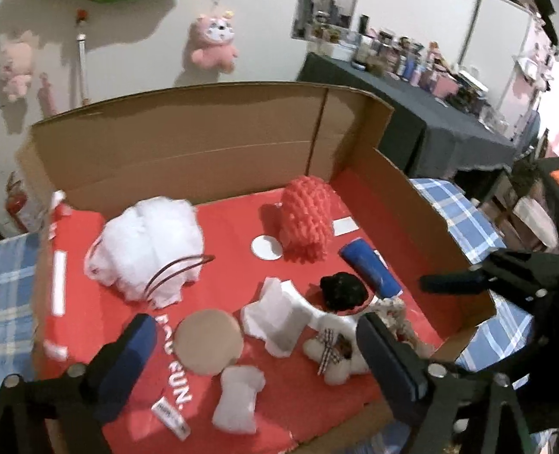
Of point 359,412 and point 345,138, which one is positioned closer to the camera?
point 359,412

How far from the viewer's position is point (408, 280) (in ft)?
0.880

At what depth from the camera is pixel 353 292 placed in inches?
8.51

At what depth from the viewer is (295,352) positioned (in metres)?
0.197

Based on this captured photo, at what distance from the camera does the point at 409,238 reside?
0.277 m

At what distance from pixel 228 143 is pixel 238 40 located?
2.934 ft

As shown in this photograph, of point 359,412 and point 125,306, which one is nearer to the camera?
point 359,412

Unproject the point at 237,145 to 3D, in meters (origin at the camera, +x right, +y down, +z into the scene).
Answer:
(-0.041, -0.081, 0.253)

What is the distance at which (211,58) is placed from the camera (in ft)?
2.593

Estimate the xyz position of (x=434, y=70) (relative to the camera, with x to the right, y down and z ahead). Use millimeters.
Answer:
(805, -804, 1010)

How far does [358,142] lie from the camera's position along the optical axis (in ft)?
1.048

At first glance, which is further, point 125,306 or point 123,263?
point 125,306

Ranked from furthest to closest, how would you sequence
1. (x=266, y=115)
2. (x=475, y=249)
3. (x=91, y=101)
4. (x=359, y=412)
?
1. (x=91, y=101)
2. (x=475, y=249)
3. (x=266, y=115)
4. (x=359, y=412)

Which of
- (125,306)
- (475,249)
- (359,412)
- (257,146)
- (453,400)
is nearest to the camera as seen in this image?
(453,400)

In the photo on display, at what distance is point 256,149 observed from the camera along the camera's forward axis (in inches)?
10.50

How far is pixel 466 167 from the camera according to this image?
0.893 metres

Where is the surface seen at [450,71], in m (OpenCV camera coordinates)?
(1.082, -0.971, 1.180)

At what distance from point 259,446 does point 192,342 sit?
0.095 m

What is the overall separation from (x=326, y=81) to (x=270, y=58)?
25.9cm

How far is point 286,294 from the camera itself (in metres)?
0.226

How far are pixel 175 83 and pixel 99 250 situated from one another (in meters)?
0.958

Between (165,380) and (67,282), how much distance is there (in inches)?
4.41

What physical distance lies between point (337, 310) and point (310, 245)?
6.5 centimetres
